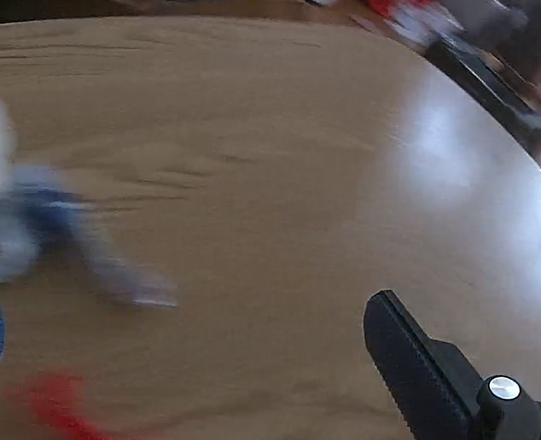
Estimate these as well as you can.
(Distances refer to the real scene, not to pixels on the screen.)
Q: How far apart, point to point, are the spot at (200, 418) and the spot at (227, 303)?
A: Estimated: 66 millimeters.
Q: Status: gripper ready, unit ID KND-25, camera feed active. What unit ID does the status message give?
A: The unit ID is KND-25.
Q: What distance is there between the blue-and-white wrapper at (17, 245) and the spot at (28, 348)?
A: Just about 50 millimeters.
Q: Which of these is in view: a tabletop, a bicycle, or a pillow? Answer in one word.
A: Tabletop
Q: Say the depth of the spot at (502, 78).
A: 1300 millimeters from the camera.
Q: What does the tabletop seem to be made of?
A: Wood or wood-look laminate
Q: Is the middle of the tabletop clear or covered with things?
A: The middle of the tabletop is clear.
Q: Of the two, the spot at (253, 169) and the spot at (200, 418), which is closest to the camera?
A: The spot at (200, 418) is closest.
